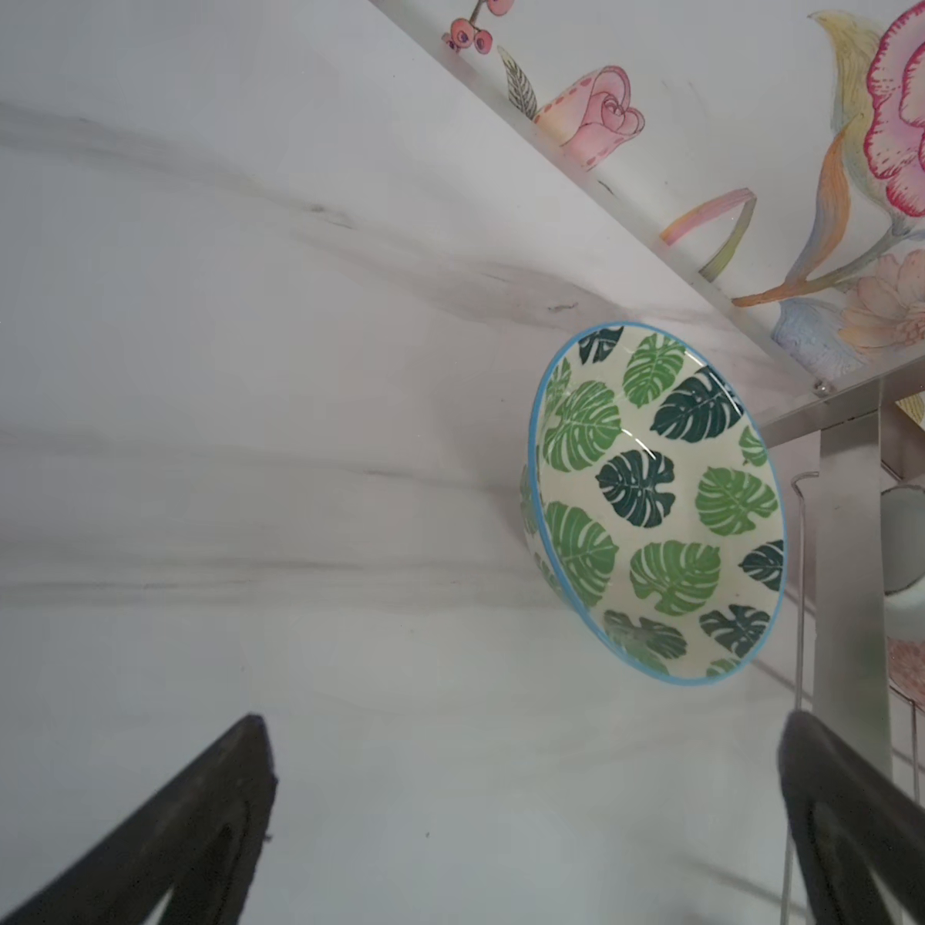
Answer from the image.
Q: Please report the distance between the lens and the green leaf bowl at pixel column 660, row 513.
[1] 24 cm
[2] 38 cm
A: 1
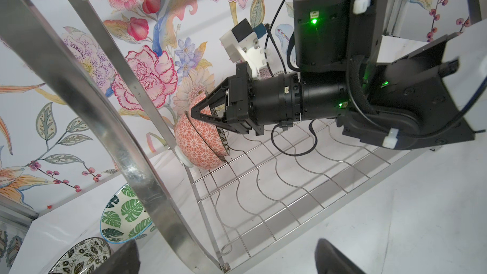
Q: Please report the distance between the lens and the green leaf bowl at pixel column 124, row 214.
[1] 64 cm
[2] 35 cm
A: 2
